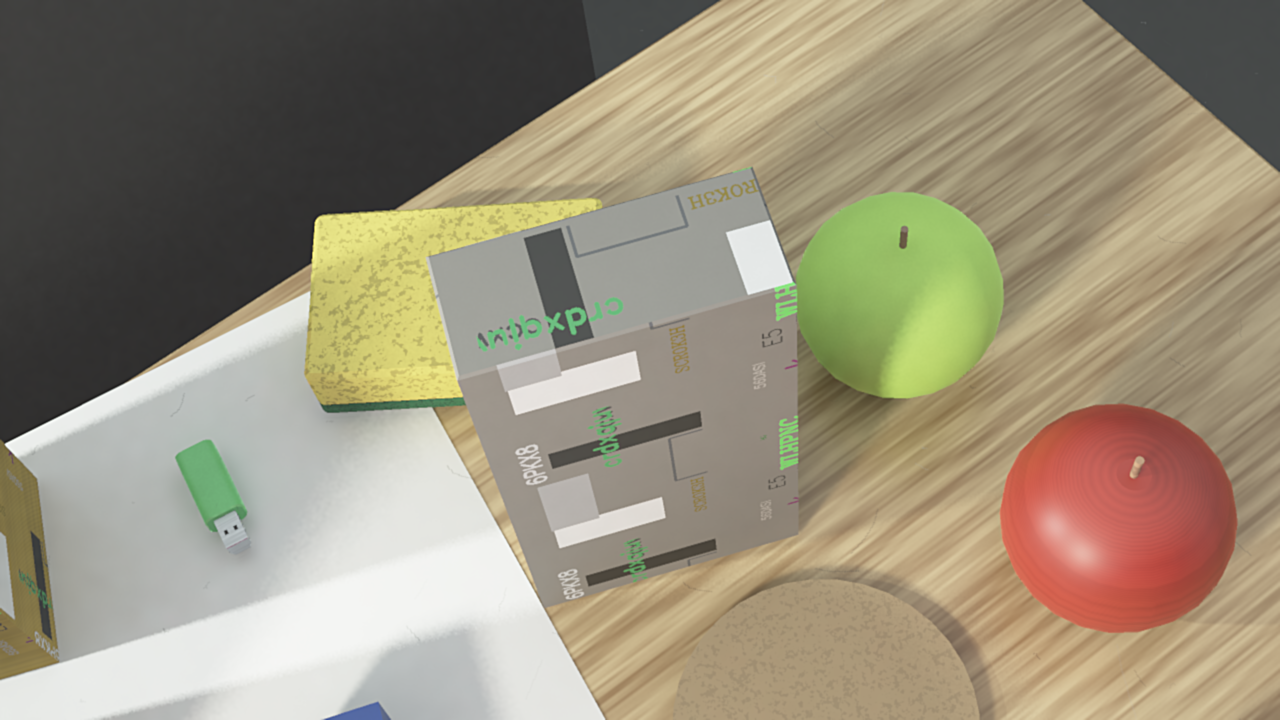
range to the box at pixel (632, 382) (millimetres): 465
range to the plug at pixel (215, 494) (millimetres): 603
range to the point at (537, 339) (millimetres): 441
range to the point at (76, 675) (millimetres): 588
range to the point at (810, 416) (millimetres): 611
